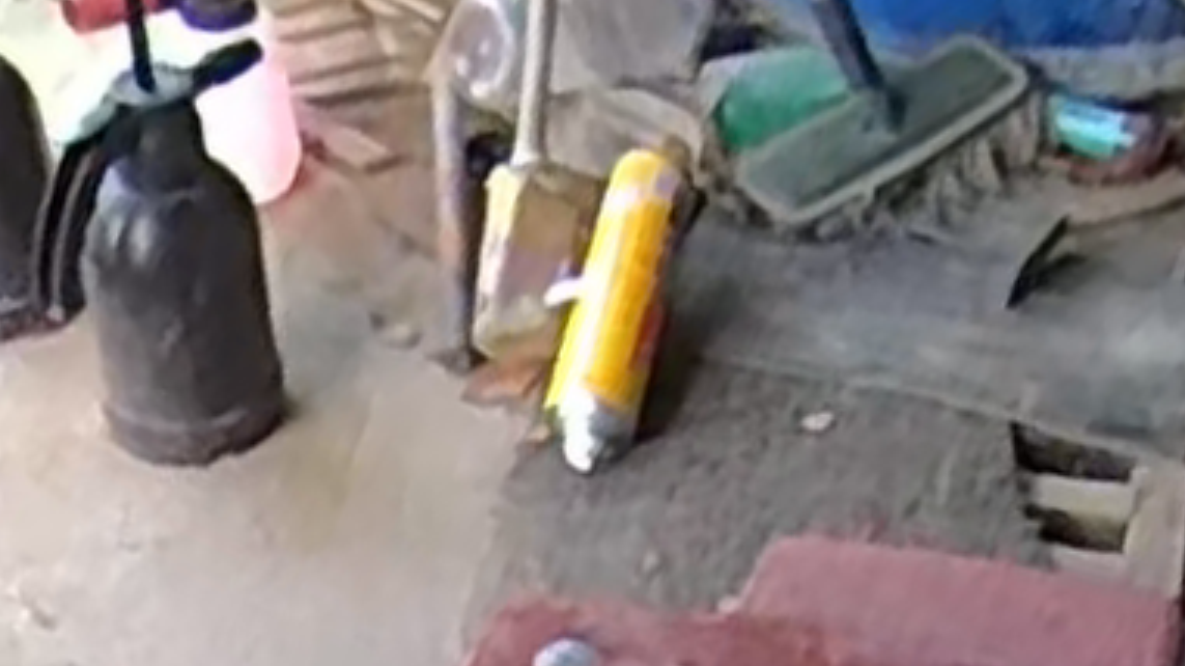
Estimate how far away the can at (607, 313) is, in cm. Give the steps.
Edge pixels: (644, 149), (575, 473)
Actual size ≈ 23.9 cm
Apparent size = sqrt((644 - 575)^2 + (473 - 149)^2) = 331 px
Focal length ≈ 2190 px
Distance = focal length * actual size / apparent size = 2190 * 23.9 / 331 = 158.1 cm
